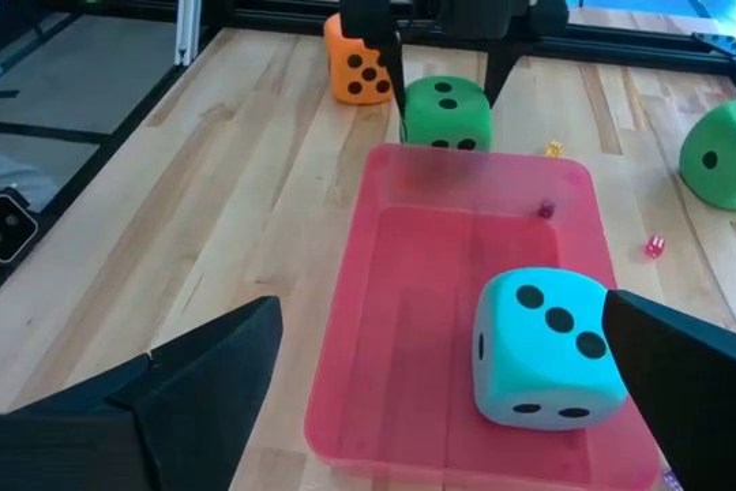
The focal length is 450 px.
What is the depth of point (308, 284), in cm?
36.4
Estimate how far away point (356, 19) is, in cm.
33.2
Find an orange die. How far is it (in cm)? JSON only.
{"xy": [360, 75], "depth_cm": 49.8}
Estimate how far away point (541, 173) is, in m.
0.38
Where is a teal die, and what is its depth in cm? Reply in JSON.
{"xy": [547, 381], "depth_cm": 23.7}
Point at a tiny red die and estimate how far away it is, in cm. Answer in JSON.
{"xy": [653, 247], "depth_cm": 39.4}
